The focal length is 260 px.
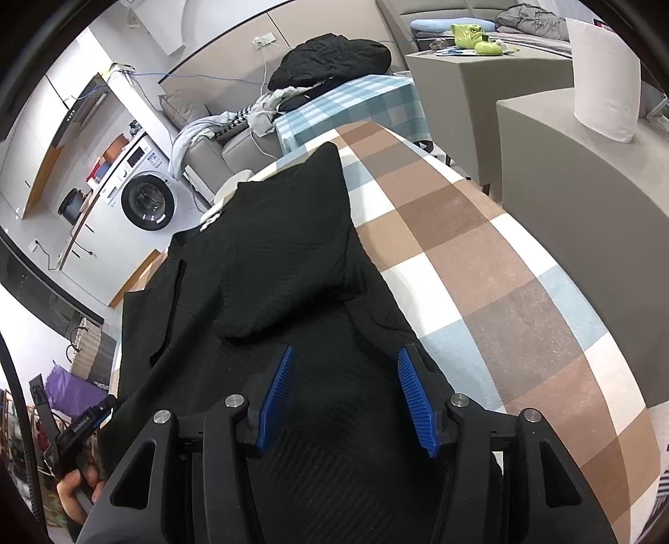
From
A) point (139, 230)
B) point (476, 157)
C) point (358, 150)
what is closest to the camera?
point (358, 150)

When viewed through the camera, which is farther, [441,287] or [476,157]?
[476,157]

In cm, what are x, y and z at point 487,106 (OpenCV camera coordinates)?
(36.3, -46.5, 45.4)

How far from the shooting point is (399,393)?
15.4 cm

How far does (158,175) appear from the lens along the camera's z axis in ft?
4.46

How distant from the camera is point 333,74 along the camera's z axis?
113.0 centimetres

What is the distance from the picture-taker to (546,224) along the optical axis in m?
0.25

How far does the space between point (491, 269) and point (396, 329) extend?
9.3 centimetres

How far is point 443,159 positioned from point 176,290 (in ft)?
3.63

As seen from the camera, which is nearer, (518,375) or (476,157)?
(518,375)

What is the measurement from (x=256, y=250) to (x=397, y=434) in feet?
0.78

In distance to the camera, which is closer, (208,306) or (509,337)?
(509,337)

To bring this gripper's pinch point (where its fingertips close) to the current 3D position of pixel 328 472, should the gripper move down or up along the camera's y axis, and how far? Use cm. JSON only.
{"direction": "down", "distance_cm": 7.8}

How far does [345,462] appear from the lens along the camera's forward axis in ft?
0.44

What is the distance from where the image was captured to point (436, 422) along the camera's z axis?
73mm

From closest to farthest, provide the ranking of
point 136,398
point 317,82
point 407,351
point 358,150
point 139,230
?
point 407,351
point 136,398
point 358,150
point 317,82
point 139,230

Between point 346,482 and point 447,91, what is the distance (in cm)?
81.8

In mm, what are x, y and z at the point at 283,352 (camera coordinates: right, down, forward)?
(-29, 30, 118)

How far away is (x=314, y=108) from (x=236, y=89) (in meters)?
1.40

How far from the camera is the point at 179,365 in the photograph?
247 millimetres

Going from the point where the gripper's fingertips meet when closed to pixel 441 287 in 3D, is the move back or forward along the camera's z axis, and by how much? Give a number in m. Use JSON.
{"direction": "forward", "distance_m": 0.063}

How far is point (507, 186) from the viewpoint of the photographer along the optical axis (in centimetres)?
29.4

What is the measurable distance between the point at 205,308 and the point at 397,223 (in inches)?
9.42

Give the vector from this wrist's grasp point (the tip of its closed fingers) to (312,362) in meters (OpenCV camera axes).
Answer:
(-0.026, 0.020, 0.062)

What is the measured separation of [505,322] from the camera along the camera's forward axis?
156mm

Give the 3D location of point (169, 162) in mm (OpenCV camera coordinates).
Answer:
(-1172, -843, 1265)

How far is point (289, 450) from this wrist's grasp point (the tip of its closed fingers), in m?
0.08
